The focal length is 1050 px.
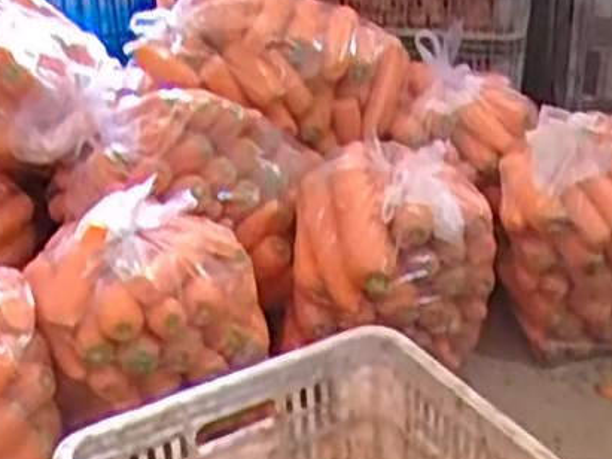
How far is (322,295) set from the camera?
1381 mm

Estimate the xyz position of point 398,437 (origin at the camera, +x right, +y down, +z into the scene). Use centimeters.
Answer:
(9.8, 22.0, 111.0)

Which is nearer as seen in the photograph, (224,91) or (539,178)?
(539,178)

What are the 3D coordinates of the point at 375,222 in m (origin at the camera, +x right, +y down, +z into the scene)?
(0.091, -0.009, 1.364)

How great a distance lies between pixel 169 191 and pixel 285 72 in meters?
0.320

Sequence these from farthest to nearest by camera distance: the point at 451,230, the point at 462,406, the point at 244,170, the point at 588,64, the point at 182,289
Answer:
1. the point at 588,64
2. the point at 244,170
3. the point at 451,230
4. the point at 182,289
5. the point at 462,406

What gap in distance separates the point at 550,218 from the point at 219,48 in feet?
1.858

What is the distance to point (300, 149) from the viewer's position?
1590 mm

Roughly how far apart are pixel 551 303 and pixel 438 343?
0.594 feet

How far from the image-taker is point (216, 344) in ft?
4.155

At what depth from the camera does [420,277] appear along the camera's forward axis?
4.528ft

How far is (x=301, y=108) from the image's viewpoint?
1.676 metres

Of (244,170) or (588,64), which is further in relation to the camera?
(588,64)

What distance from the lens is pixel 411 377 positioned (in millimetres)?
1047

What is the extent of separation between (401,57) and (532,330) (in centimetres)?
53.3

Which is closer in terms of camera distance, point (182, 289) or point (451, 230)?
point (182, 289)

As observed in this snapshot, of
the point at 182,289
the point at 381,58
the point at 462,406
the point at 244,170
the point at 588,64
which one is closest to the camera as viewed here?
the point at 462,406

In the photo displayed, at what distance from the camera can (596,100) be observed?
256.1 cm

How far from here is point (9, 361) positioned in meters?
1.131

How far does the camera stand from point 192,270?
1.218m

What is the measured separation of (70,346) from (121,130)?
394mm

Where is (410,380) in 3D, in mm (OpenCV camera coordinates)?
(104, 152, 1049)

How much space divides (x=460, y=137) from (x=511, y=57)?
754 millimetres
